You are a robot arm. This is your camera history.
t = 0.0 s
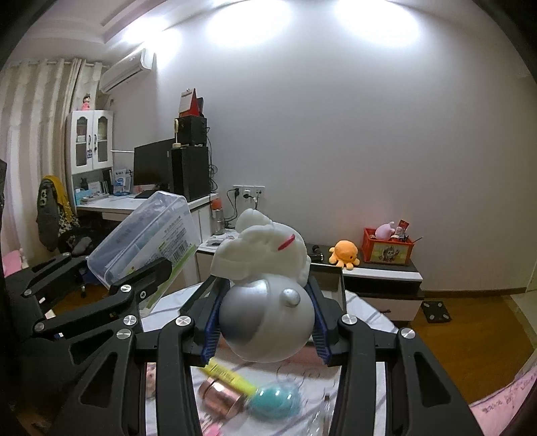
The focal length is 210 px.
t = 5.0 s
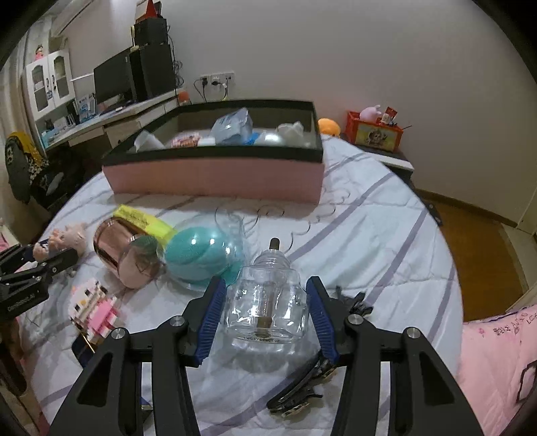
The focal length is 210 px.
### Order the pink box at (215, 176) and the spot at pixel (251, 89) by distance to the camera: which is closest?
the pink box at (215, 176)

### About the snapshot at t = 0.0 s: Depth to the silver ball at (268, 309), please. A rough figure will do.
~77 mm

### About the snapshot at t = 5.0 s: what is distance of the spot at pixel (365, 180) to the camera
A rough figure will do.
~230 mm

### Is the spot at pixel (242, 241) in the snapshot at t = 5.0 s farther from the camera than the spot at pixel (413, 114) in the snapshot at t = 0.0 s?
nope

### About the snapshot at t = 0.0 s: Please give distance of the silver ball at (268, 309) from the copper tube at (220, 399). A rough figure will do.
~210 mm

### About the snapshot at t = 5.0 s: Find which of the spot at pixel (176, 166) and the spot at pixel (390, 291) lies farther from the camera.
the spot at pixel (176, 166)

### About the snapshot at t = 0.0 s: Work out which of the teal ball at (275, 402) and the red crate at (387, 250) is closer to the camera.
the teal ball

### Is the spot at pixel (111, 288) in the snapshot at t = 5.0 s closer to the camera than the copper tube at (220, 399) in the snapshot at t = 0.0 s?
yep

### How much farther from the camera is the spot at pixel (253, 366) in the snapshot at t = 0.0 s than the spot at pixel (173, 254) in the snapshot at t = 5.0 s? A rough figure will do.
134 mm

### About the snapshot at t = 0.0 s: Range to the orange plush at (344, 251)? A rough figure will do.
~1133 mm

